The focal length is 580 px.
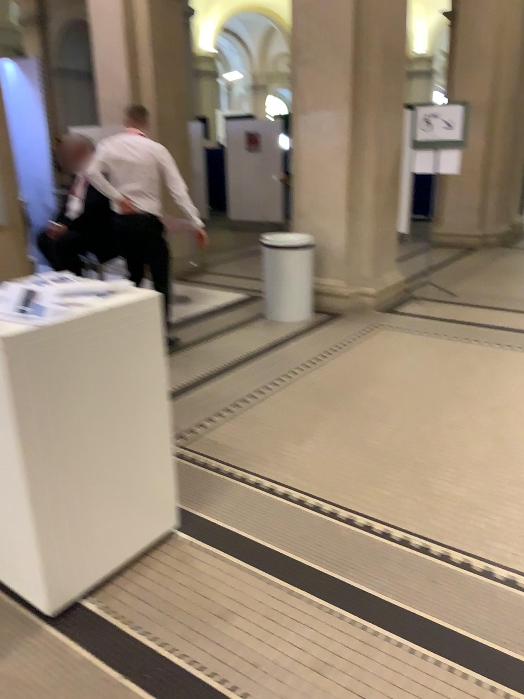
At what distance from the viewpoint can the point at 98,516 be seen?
2.02 metres

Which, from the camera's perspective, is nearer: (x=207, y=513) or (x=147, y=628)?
(x=147, y=628)

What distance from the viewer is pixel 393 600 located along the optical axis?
1980 mm

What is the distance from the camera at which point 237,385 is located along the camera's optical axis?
3797mm

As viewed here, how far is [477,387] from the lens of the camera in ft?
12.1

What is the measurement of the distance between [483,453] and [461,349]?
1.62 meters

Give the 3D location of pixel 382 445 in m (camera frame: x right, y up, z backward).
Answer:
(0.61, -0.50, -3.00)

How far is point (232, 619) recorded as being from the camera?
1.91 metres

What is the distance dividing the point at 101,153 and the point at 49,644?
10.7 ft

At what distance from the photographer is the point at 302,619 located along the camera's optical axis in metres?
1.91

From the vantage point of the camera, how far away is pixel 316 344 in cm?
453

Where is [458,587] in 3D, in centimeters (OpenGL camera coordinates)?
(68, -84, -204)

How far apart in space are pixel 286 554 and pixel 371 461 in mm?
807

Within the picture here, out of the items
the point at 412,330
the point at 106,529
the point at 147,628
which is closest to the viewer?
the point at 147,628

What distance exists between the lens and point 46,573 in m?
1.86

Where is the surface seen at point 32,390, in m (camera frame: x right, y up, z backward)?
(-0.68, -0.13, -1.71)

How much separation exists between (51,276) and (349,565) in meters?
1.52

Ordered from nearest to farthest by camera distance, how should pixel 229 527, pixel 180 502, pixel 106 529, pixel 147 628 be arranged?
1. pixel 147 628
2. pixel 106 529
3. pixel 229 527
4. pixel 180 502

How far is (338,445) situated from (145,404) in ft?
4.12

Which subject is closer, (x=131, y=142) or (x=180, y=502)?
(x=180, y=502)

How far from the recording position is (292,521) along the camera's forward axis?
241 centimetres

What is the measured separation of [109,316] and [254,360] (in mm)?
2382
